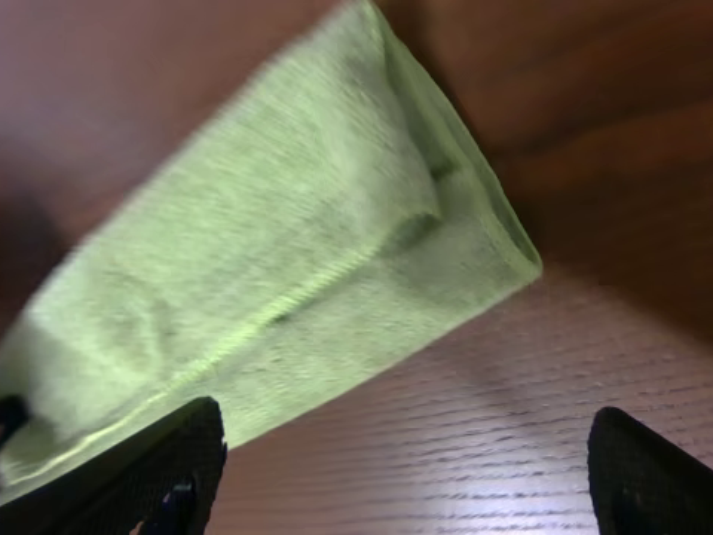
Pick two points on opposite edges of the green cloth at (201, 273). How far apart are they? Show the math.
True size ≈ 11.2 cm
Endpoints: (146, 184), (291, 418)
Apparent size = √((291 - 146)² + (418 - 184)²) = 275 px
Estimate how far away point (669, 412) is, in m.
0.134
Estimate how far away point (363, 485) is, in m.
0.177
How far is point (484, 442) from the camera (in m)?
0.157
